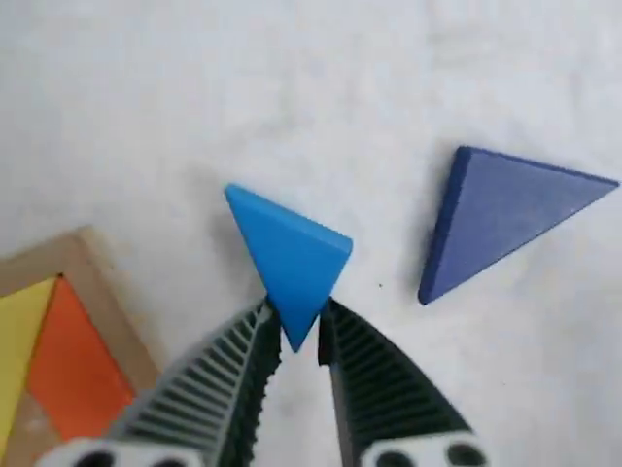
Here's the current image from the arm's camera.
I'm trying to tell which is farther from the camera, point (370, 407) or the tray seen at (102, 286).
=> the tray seen at (102, 286)
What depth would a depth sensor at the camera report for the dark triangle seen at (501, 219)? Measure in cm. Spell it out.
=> twelve centimetres
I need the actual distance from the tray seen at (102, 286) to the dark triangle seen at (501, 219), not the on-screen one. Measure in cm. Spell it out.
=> eleven centimetres
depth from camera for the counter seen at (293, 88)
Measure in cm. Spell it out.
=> eleven centimetres
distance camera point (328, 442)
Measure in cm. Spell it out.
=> fifteen centimetres
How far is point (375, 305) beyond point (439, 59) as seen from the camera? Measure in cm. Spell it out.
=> two centimetres
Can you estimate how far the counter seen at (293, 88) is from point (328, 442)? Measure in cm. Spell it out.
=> eleven centimetres
